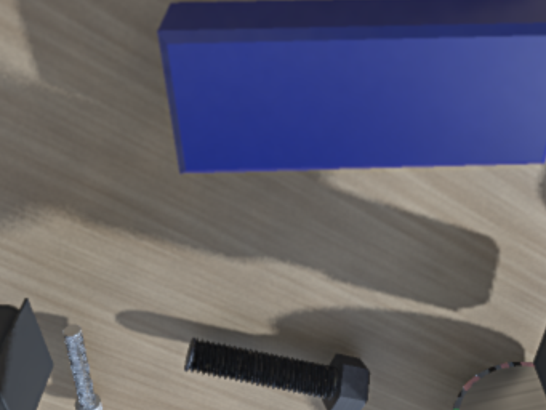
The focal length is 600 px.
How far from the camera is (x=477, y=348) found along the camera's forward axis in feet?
0.47

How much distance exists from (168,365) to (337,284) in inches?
1.90

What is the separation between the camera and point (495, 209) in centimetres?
11.9

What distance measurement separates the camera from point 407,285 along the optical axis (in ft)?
0.43

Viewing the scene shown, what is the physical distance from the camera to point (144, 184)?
0.381ft

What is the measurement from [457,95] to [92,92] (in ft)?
0.20

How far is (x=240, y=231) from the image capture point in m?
0.12

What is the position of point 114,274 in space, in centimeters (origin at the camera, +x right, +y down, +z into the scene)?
(-3.4, 1.5, 13.0)

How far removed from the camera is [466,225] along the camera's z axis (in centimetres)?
12.1

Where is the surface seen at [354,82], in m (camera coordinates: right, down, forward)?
(0.012, -0.018, 0.086)

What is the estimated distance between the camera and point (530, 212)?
0.12 meters

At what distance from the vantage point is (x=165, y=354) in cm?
14.5

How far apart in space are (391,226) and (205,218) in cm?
3.8

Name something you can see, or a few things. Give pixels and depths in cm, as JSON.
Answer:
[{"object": "bolt", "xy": [287, 373], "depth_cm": 13.7}, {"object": "block", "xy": [365, 82], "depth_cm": 8.6}]
